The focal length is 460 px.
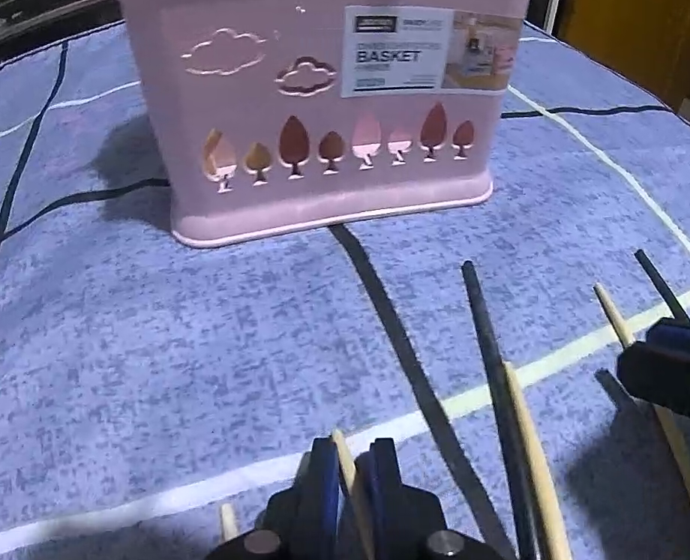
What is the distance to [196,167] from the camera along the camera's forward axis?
0.160 metres

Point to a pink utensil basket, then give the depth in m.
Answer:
(323, 94), 0.152 m

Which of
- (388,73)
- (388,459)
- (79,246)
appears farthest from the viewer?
(79,246)

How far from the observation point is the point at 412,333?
0.151 meters

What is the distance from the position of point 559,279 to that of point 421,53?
0.101m

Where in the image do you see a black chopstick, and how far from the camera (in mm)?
[497,387], 138 mm

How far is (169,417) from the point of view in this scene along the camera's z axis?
0.422 ft

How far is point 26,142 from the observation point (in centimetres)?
25.2

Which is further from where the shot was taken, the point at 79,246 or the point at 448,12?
the point at 79,246

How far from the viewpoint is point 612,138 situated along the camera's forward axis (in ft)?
0.842

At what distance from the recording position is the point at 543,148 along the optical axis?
0.779ft

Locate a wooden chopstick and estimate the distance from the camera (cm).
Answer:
(358, 500), 11.1 cm

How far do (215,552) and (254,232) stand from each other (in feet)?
0.428

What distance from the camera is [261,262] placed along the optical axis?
0.562 ft

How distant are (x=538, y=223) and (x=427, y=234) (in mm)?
53

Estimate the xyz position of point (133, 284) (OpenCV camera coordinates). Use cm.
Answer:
(-8.0, 0.0, 16.3)

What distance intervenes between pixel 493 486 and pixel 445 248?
0.311 feet

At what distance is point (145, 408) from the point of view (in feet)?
0.426

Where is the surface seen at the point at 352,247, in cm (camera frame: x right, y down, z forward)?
(0.3, -1.3, 17.7)

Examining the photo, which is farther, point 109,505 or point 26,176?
point 26,176
